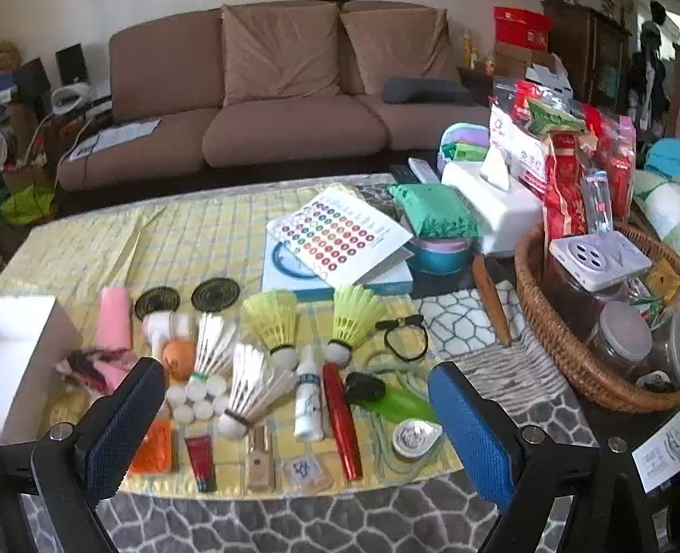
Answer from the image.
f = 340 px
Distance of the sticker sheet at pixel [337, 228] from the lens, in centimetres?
Looks like 44.3cm.
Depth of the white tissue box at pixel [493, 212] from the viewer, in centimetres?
I'd estimate 43.7cm.
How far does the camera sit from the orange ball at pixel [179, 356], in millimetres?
Close to 305mm.
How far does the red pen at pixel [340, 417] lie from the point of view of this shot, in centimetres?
It's about 28.2cm away.
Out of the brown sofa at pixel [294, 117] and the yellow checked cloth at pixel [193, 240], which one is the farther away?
I'd go with the brown sofa.
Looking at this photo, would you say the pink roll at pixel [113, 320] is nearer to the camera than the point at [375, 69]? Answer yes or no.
Yes
